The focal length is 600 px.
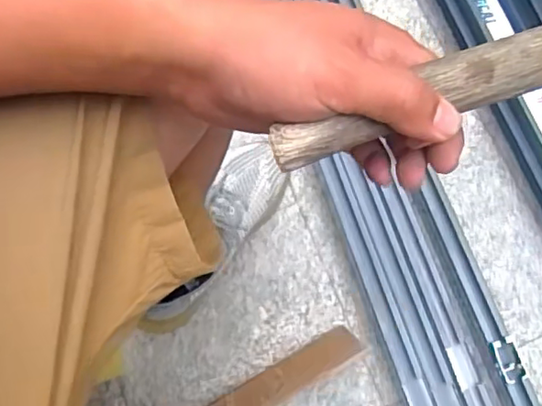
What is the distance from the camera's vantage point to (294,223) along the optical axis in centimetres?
82.7

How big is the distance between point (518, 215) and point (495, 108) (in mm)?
156

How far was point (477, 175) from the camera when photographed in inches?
33.04

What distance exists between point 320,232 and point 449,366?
0.243 m

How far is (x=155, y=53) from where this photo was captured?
285mm

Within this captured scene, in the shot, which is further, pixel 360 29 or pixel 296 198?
pixel 296 198

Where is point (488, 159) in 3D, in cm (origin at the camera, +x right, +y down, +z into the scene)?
(31.3, -6.4, 84.1)

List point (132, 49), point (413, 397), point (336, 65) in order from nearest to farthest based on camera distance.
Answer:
point (336, 65)
point (132, 49)
point (413, 397)

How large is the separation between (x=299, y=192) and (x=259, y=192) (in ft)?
0.269

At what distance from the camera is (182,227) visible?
392 mm

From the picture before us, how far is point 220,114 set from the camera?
304 millimetres

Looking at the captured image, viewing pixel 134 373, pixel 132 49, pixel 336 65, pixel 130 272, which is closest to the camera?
pixel 336 65

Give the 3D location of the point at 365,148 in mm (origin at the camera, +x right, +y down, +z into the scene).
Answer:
(55, -32, 346)

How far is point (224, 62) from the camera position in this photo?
0.271 metres

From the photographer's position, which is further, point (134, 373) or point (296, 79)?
point (134, 373)

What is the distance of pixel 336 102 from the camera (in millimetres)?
266

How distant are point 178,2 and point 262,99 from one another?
0.197ft

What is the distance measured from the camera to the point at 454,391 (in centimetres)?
71.3

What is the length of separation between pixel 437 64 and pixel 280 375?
51.6 centimetres

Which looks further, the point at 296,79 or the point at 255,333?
the point at 255,333

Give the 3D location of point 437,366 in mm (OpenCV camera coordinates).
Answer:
(205, 201, 725)

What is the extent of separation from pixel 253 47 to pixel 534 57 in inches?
5.74

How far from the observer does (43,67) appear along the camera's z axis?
11.68 inches
